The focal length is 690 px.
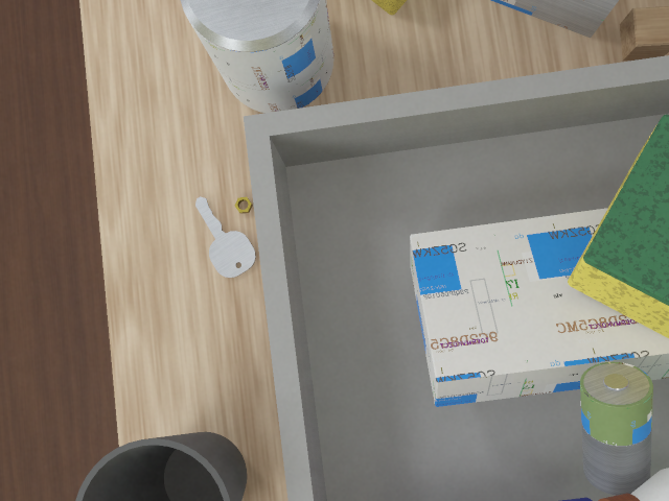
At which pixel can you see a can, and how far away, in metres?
[267,48], 0.345 metres

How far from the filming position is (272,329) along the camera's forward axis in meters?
0.360

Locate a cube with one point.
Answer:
[645,33]

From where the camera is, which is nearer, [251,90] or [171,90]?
[251,90]

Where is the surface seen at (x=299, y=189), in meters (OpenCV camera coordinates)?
(-0.022, -0.039, 0.441)

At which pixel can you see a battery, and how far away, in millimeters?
(616, 426), 327 millimeters

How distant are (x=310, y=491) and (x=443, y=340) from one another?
103mm

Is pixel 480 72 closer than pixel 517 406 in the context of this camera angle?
No

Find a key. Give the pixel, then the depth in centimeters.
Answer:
[227,245], 44.0 centimeters

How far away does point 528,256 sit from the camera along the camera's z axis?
38.4cm

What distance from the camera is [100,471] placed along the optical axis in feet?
1.095

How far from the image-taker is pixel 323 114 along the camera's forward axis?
37.2 cm

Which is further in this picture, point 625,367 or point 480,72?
point 480,72

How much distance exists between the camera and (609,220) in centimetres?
33.7

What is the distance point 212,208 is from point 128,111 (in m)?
0.088

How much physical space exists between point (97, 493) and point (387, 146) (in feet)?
0.831

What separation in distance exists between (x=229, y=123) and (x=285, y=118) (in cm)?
9.1

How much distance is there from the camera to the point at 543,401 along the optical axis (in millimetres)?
418

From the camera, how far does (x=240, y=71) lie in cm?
37.6

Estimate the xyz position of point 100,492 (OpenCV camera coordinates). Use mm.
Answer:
(-118, 122, 346)

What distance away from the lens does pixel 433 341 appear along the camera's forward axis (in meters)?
0.363
